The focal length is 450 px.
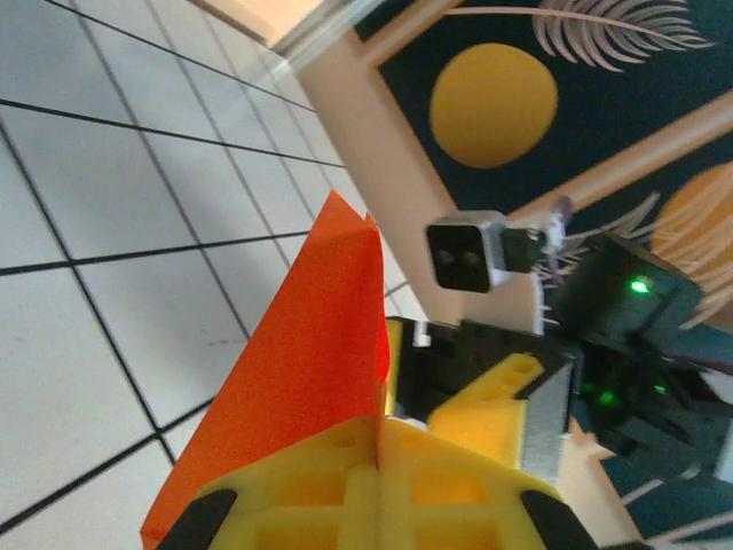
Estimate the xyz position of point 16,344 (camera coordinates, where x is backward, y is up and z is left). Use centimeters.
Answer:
(-19.6, -2.9, 15.2)

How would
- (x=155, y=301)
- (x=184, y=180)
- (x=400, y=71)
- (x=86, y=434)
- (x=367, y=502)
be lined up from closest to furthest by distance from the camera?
(x=367, y=502)
(x=86, y=434)
(x=155, y=301)
(x=184, y=180)
(x=400, y=71)

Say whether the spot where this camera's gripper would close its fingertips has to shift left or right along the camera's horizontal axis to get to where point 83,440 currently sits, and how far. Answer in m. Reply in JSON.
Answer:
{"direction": "left", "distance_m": 0.127}

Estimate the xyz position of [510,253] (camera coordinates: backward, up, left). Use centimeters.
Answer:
(-24.4, 1.3, -7.9)

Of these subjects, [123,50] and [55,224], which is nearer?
[55,224]

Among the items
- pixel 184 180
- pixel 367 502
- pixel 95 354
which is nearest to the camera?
pixel 367 502

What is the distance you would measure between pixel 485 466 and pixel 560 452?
155 millimetres

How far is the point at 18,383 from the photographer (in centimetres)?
18.9

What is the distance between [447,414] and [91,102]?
305mm

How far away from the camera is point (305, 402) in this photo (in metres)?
0.11

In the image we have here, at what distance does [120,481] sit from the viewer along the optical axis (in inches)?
8.06

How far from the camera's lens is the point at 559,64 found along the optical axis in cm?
63.5

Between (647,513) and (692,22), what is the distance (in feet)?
2.26

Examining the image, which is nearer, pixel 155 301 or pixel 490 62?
pixel 155 301

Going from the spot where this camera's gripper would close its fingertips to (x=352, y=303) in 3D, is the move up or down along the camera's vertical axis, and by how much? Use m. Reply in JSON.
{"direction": "up", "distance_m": 0.027}

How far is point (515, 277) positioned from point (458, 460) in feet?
0.63

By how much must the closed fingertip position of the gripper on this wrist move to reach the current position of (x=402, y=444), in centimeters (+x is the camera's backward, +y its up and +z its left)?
(1.4, 0.5, -0.5)

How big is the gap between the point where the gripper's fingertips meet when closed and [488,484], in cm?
3.3

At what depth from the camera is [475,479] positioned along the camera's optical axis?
69 millimetres

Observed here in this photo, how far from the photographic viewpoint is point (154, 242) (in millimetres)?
292

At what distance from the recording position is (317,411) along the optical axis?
108 millimetres

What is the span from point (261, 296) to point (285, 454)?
0.970 ft

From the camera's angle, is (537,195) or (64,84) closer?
(64,84)

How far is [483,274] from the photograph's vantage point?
247 millimetres

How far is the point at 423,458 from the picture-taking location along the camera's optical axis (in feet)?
0.24

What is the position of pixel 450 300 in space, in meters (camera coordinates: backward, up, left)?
(-0.721, -0.037, -0.137)

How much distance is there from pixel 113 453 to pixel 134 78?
11.40 inches
